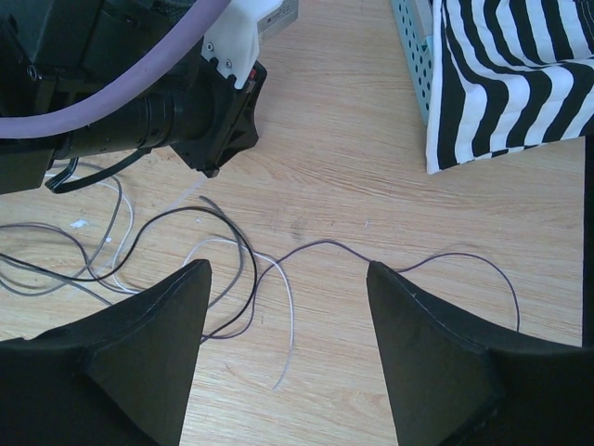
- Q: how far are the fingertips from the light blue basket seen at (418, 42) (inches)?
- The fingertips are 12.6in from the light blue basket seen at (418, 42).
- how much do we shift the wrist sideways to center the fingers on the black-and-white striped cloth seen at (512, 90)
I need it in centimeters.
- Should be 19.1cm right.
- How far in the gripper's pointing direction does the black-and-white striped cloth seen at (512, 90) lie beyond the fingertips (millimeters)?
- Around 210mm to go.
